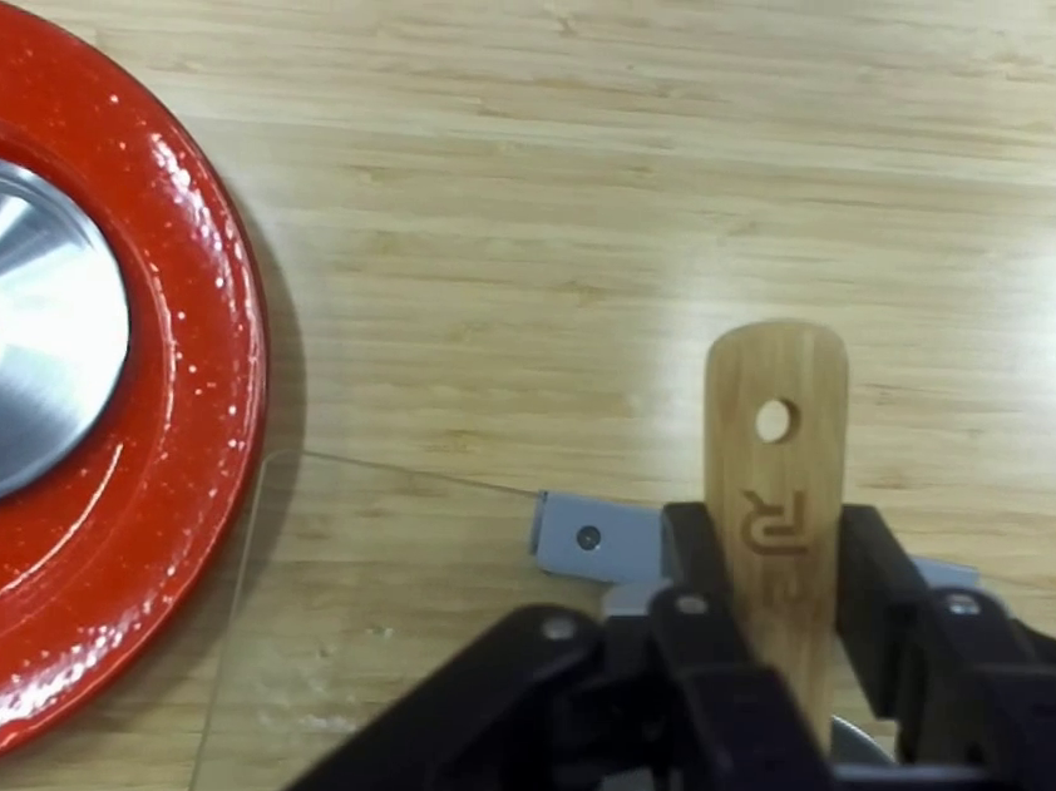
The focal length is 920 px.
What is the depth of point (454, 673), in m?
0.11
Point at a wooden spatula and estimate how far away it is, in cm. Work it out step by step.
Location: (778, 361)
Edges: (715, 528), (836, 533)
Apparent span = sqrt((836 - 715)^2 + (533 - 528)^2) = 121 px
Actual span ≈ 2.1 cm
Distance from the camera = focal length * actual span / apparent span = 920 * 2.1 / 121 = 16.0 cm
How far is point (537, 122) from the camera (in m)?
0.34
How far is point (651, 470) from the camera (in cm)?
32.9
